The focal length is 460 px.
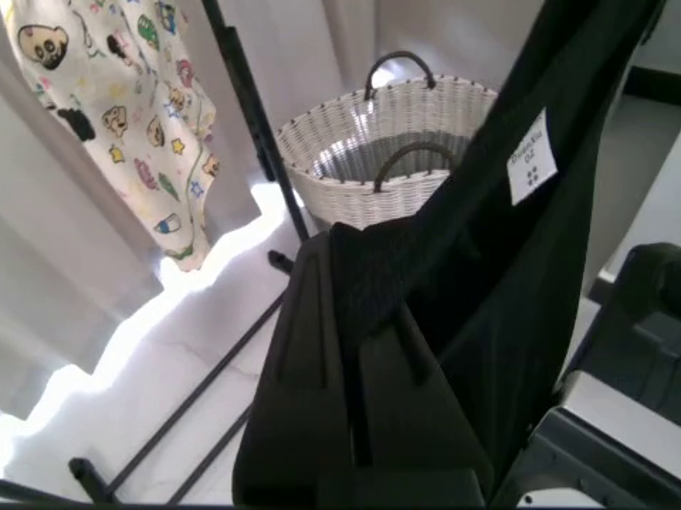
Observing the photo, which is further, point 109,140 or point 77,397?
point 77,397

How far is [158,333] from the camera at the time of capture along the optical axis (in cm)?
121.2

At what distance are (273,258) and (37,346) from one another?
0.648 metres

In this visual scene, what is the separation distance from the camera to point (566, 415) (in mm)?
521

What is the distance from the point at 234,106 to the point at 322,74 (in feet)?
1.293

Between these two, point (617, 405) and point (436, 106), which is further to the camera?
point (436, 106)

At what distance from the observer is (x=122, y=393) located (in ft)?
3.692

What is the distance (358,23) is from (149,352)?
1.211m

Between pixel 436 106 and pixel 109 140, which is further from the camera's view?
pixel 436 106

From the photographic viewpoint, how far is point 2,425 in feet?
3.552

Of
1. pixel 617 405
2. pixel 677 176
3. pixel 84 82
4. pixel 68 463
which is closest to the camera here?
pixel 84 82

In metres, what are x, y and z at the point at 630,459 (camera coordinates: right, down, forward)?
(0.291, 0.208, 0.495)

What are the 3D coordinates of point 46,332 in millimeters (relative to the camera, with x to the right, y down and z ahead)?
(-735, 194, 1076)

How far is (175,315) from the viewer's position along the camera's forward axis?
1.240 metres

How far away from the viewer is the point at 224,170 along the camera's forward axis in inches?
50.38

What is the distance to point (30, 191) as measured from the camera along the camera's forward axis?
2.976 ft

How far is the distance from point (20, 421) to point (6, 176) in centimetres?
65.1

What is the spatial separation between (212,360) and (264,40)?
86.2 centimetres

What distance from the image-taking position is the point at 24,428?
1.084m

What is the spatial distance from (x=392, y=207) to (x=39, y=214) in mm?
755

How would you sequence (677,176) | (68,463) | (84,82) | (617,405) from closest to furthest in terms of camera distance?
(84,82) < (617,405) < (677,176) < (68,463)

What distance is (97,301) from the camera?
1.163m

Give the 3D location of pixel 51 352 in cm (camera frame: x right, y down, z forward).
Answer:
(-74.6, 25.2, 111.4)
